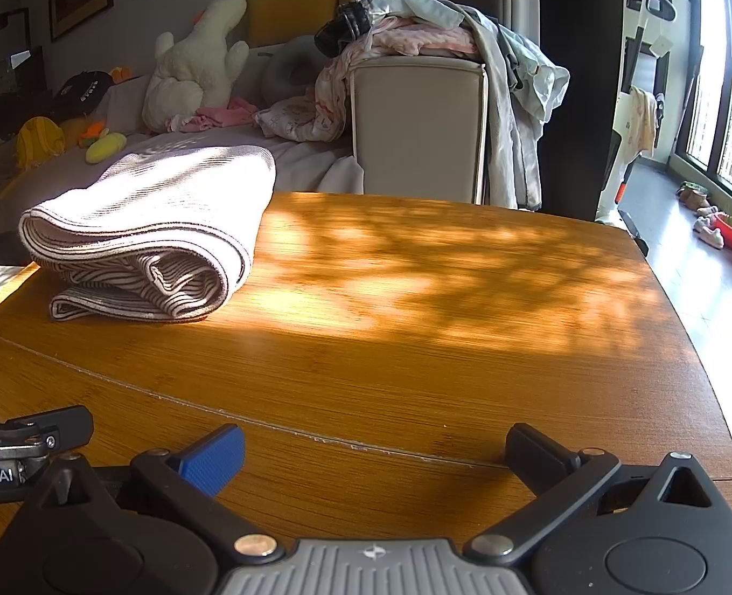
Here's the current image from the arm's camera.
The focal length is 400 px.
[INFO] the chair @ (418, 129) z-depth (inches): 26.3
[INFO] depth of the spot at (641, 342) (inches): 7.6
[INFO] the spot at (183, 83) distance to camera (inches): 48.8
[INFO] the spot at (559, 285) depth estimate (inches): 9.5
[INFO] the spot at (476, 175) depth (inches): 27.1
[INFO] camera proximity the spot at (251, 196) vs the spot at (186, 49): spot at (251, 196)
